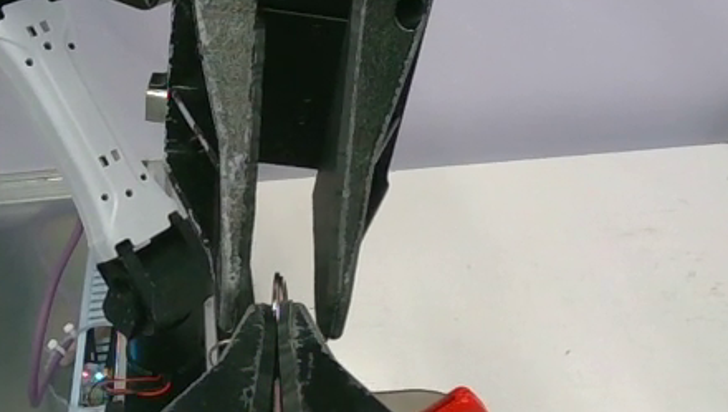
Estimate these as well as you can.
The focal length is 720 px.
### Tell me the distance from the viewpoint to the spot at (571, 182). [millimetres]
856 mm or so.

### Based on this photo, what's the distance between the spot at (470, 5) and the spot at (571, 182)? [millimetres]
Close to 233 mm.

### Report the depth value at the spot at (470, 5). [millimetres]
The depth is 811 mm.

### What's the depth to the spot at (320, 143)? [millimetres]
201 mm.

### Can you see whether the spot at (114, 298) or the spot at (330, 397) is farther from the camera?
The spot at (114, 298), I'd say.

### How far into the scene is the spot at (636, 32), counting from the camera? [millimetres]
Somewhere near 874 mm.

